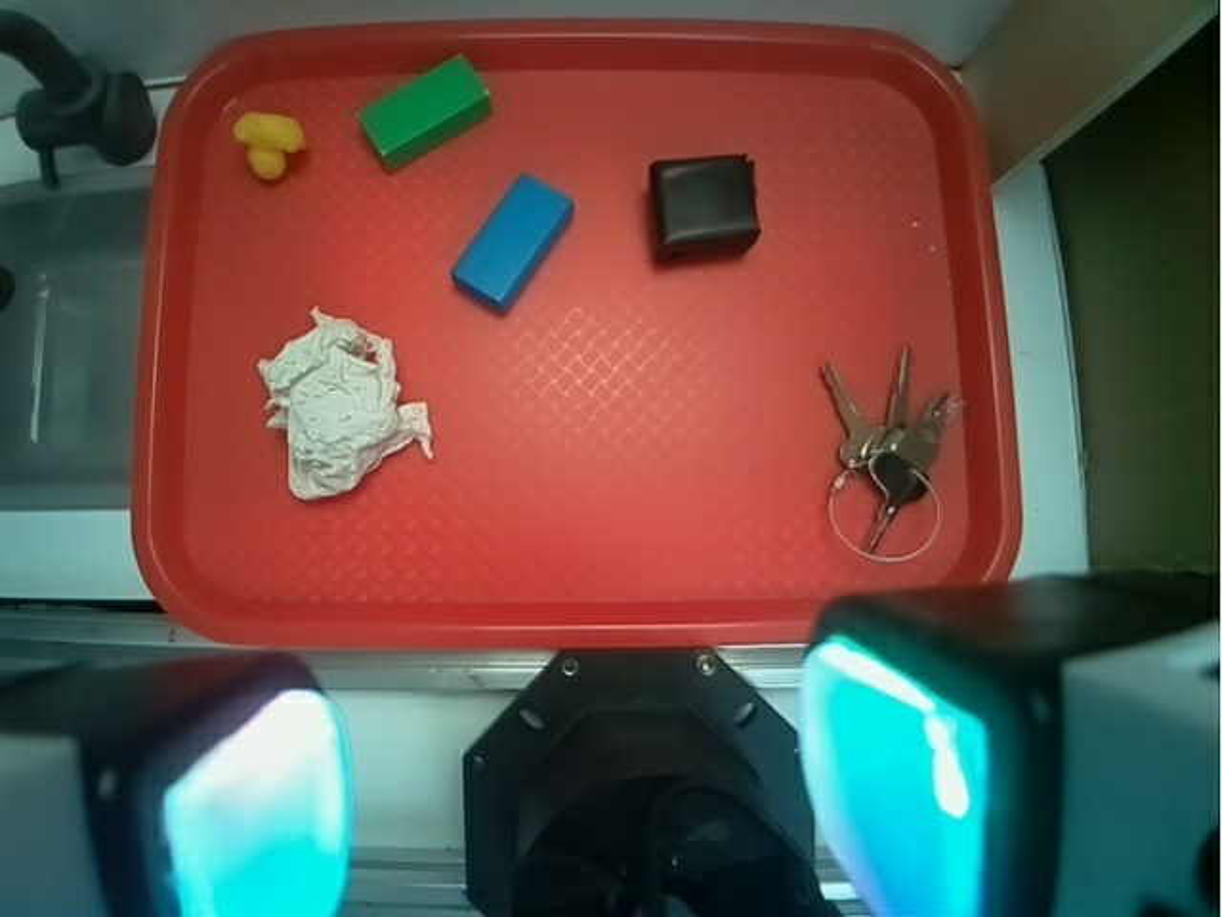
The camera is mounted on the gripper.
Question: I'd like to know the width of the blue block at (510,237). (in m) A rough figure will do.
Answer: 0.03

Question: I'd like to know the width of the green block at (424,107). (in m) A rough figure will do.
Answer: 0.03

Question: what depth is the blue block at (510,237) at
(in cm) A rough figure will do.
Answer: 29

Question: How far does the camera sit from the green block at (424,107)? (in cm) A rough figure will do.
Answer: 29

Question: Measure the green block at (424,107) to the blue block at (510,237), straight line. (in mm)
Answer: 78

